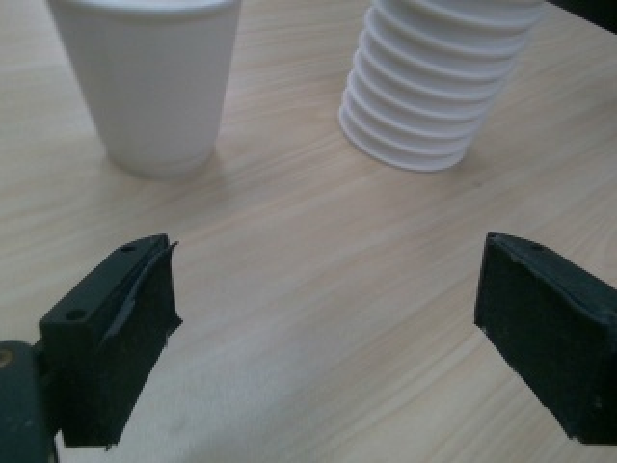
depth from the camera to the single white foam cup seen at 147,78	17 centimetres
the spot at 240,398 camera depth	16 centimetres
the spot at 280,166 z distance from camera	25 centimetres
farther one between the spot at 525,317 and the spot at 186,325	the spot at 186,325
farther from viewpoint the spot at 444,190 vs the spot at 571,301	the spot at 444,190
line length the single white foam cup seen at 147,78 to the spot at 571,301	16 centimetres
